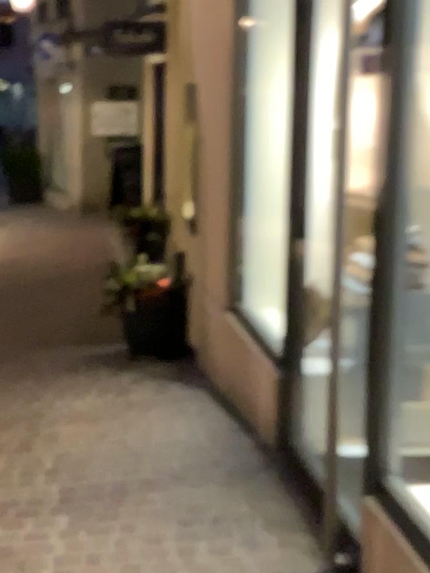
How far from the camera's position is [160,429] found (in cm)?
460

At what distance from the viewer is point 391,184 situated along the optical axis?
111 inches

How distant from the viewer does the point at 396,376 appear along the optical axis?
3088mm

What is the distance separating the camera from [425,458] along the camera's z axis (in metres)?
4.24

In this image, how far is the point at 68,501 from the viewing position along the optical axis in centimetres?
373

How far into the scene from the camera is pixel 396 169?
2.84 metres
